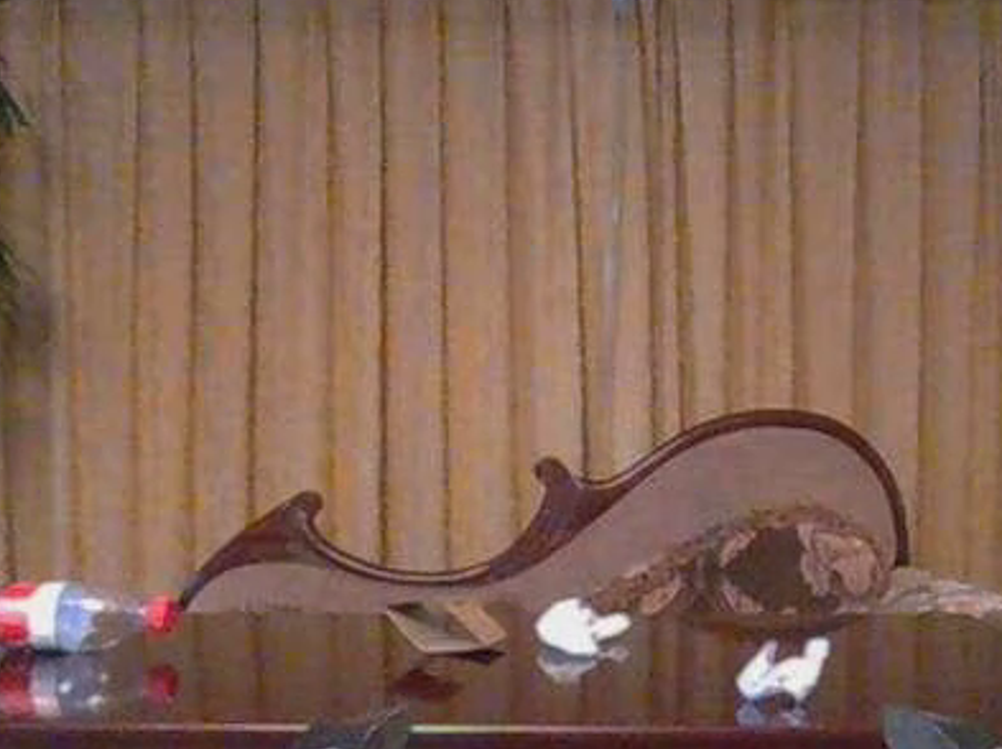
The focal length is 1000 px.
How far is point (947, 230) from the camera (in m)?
2.776
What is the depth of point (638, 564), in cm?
208.4
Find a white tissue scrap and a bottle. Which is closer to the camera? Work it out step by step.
White tissue scrap: pixel (768, 673), depth ≈ 70.5 cm
Bottle: pixel (26, 615), depth ≈ 86.4 cm
Depths: 70.5 < 86.4
Closer to the camera: white tissue scrap
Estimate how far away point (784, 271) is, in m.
2.775
